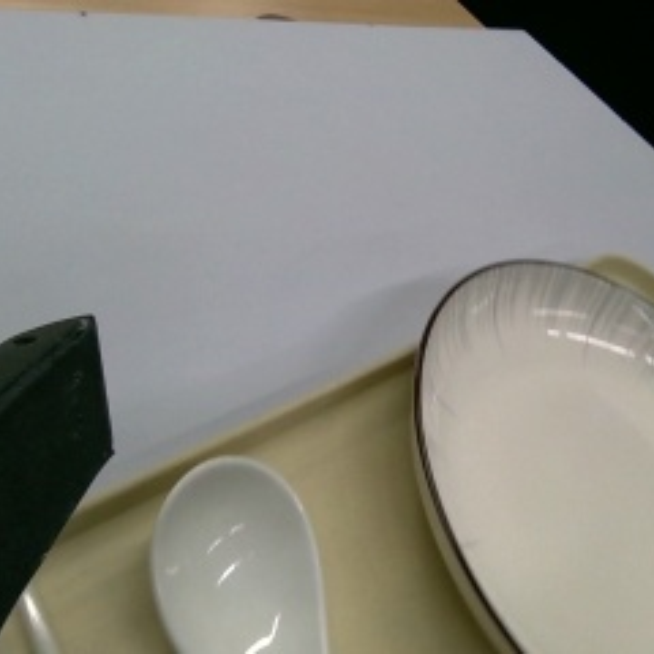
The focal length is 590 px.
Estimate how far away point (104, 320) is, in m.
0.189
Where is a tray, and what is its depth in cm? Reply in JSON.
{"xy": [361, 421], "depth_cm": 20.1}
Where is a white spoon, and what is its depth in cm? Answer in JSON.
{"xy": [235, 573], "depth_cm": 14.3}
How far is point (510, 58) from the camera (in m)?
0.466
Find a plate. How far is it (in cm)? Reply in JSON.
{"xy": [606, 450], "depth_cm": 24.3}
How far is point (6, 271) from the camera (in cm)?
18.6
